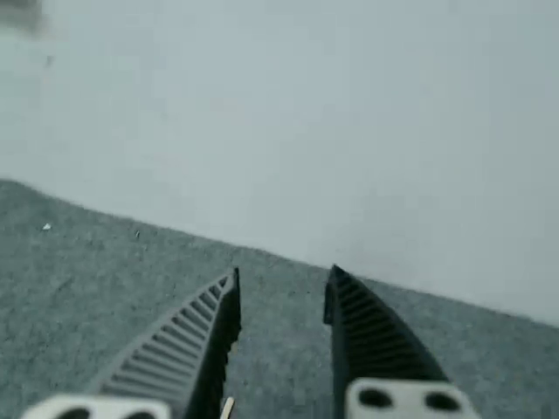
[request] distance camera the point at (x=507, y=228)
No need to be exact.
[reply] ~39 cm
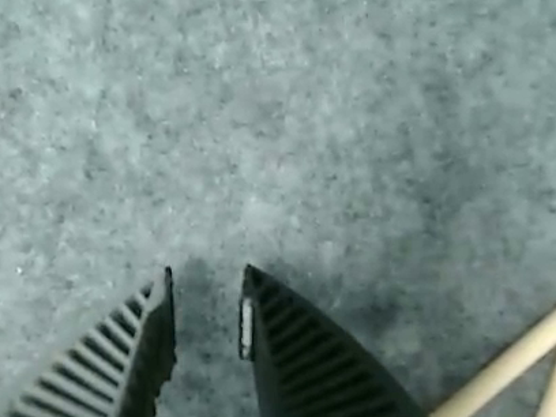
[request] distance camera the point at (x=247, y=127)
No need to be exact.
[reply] ~14 cm
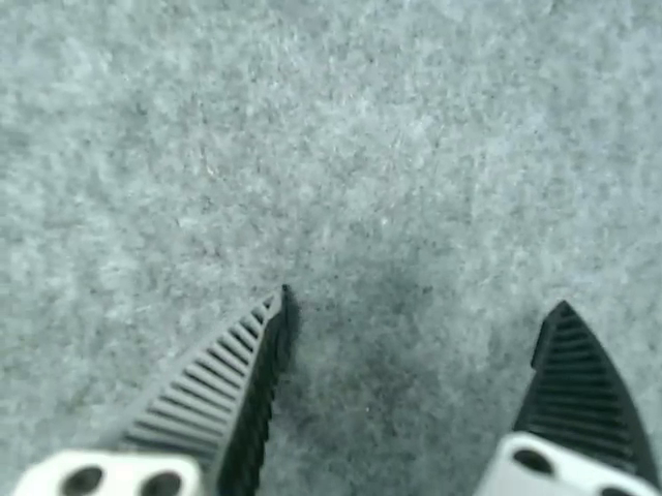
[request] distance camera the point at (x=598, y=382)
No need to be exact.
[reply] ~11 cm
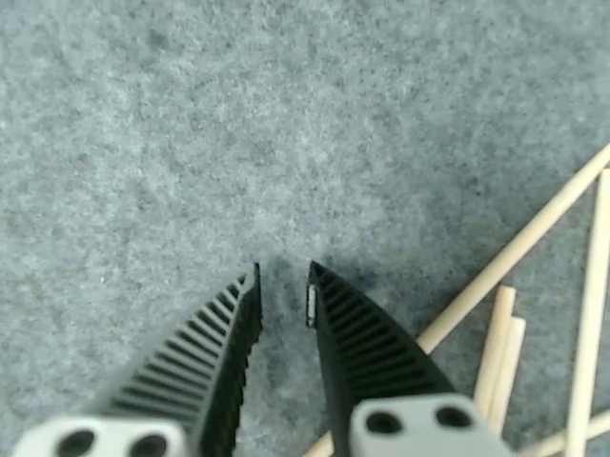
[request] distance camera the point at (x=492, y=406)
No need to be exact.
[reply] ~14 cm
